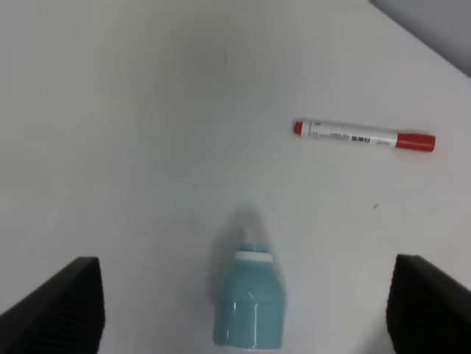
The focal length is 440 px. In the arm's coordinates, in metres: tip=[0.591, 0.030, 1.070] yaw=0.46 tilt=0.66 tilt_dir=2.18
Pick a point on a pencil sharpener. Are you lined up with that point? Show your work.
Pencil sharpener: at (249, 308)
Going straight down, the gripper lands at: (275, 298)
Error right in the image ≈ -0.022 m
Error up in the image ≈ -0.009 m
Image right, in the arm's axes = (cos(yaw), sin(yaw)) = (cos(0.46), sin(0.46)) = (0.896, 0.444)
Image up, in the arm's axes = (-sin(yaw), cos(yaw)) = (-0.444, 0.896)
Move = error right · image right + error up · image up = -0.022 · (0.896, 0.444) + (-0.009) · (-0.444, 0.896) = (-0.016, -0.018) m
New position = tip + move = (0.591, 0.030) + (-0.016, -0.018) = (0.575, 0.012) m
Length of the move = √((-0.016)² + (-0.018)²) = 0.024 m
Lined up (within 0.02 m)? 0.024 ≥ 0.02, so no
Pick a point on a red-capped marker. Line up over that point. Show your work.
Red-capped marker: at (365, 135)
Going straight down, the gripper lands at: (275, 298)
Error right in the image ≈ 0.096 m
Error up in the image ≈ 0.164 m
Image right, in the arm's axes = (cos(yaw), sin(yaw)) = (cos(0.46), sin(0.46)) = (0.896, 0.444)
Image up, in the arm's axes = (-sin(yaw), cos(yaw)) = (-0.444, 0.896)
Move = error right · image right + error up · image up = 0.096 · (0.896, 0.444) + 0.164 · (-0.444, 0.896) = (0.013, 0.190) m
New position = tip + move = (0.591, 0.030) + (0.013, 0.190) = (0.604, 0.220) m
Length of the move = √(0.013² + 0.190²) = 0.190 m
Lined up to begin with (within 0.02 m)? 0.190 ≥ 0.02, so no
